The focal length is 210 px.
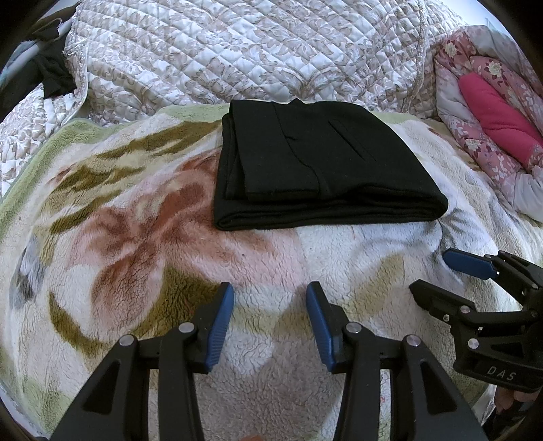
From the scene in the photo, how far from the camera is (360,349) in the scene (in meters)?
0.06

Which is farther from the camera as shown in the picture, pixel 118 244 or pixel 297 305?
pixel 118 244

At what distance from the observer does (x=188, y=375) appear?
0.174 feet

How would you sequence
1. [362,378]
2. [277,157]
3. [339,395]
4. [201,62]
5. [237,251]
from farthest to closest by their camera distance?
[201,62] > [277,157] > [237,251] > [339,395] > [362,378]

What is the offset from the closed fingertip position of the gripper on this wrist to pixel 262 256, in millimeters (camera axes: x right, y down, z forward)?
(-3, -19, 4)

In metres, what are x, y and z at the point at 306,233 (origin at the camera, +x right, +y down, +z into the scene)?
(0.027, 0.001, 0.149)

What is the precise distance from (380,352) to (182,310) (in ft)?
0.35

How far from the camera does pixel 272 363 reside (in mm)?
94

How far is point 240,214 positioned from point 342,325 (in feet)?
0.32

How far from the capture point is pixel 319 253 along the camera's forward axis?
0.452 ft

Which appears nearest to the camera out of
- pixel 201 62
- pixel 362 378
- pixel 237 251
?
pixel 362 378

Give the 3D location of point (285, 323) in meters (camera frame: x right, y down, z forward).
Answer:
(0.010, 0.051, 0.109)

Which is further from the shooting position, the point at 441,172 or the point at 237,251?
the point at 441,172

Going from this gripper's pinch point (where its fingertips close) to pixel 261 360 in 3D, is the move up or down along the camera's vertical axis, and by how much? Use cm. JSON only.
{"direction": "down", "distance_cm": 3.3}

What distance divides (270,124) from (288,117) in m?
0.03

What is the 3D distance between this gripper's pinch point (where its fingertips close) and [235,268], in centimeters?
2.4

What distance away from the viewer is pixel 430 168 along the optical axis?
8.44 inches

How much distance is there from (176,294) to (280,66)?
398 mm

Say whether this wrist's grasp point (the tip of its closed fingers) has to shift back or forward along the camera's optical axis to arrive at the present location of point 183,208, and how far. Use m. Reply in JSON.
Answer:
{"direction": "forward", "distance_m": 0.026}

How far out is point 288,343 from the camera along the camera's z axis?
0.10 m

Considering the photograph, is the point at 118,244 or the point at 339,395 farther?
the point at 118,244

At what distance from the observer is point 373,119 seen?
21.6cm

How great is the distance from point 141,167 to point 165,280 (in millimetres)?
160

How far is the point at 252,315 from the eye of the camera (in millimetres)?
111

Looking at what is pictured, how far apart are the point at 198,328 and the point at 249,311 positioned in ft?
0.14

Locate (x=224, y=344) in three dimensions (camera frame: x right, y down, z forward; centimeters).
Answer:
(-2.4, 6.1, 10.0)

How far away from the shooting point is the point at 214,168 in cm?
18.9
